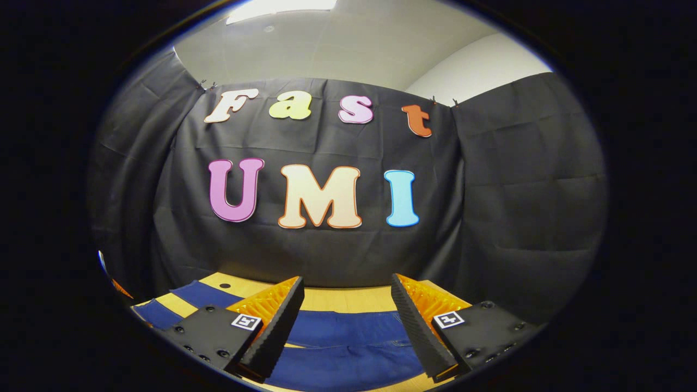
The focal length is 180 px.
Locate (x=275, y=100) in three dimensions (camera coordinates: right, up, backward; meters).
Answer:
(-0.402, 0.619, -0.745)

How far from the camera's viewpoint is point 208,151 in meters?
0.627

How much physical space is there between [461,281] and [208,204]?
1.471 m

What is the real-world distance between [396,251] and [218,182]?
35.72 inches

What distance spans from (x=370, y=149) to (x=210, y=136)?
0.858 meters

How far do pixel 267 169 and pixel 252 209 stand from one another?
21.1 centimetres

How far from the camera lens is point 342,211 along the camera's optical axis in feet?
2.436

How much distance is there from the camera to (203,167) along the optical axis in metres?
0.616

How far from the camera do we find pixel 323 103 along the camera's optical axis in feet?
2.620

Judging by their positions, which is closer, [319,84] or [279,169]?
[279,169]

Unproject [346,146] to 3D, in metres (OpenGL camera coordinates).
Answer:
(-0.009, 0.295, -0.798)

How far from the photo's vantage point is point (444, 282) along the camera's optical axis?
0.821 meters

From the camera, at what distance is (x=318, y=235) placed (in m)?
0.712

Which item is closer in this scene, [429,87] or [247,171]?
[247,171]

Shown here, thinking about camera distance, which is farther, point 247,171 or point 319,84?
point 319,84

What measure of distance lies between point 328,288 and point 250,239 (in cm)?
44.0

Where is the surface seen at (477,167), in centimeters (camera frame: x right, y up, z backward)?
(79.9, 23.3, -84.7)

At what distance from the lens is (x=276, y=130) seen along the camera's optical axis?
729 millimetres

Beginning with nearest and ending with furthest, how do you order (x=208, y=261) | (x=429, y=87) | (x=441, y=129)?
(x=208, y=261), (x=441, y=129), (x=429, y=87)

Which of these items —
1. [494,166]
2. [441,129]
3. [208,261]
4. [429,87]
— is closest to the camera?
[208,261]

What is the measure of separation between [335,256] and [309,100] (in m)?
0.911

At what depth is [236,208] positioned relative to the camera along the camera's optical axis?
648 mm

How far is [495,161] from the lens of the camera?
722 millimetres
